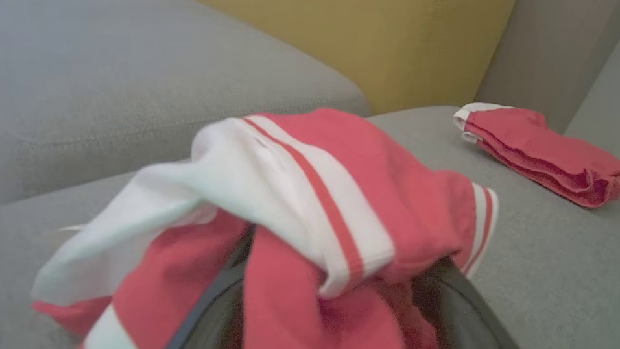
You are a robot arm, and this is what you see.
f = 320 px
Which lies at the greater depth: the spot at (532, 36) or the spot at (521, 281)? the spot at (532, 36)
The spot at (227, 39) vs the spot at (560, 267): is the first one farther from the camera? yes
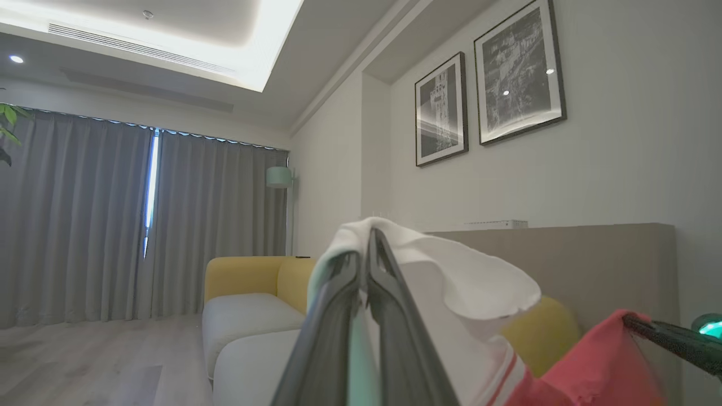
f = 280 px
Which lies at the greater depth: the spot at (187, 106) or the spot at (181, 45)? the spot at (187, 106)
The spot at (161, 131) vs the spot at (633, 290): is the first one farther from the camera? yes
